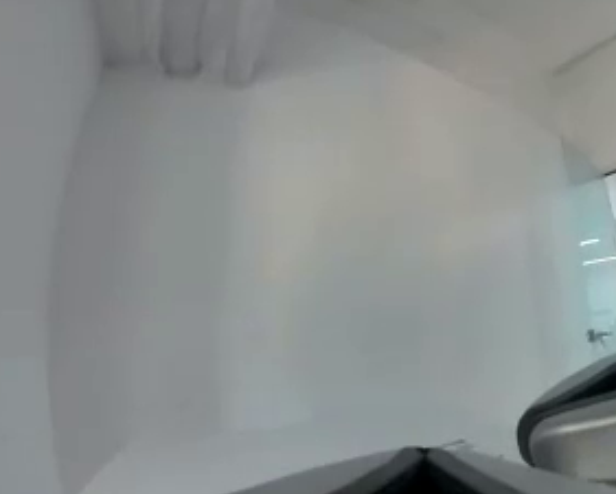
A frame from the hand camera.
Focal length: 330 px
Seen from the camera, the white wall near column 266, row 275 lies at a depth of 112.4 centimeters.
The camera's distance to pixel column 408, row 185 comes out to 136.3 centimeters.
From the viewpoint of this photo, pixel column 143, row 490 is 85.8 centimeters away.
Relative to the camera, pixel column 364, row 317 sits at a depth of 116.9 centimeters.
Of pixel column 220, row 260 and pixel column 601, row 132, the camera is closer to pixel column 220, row 260.
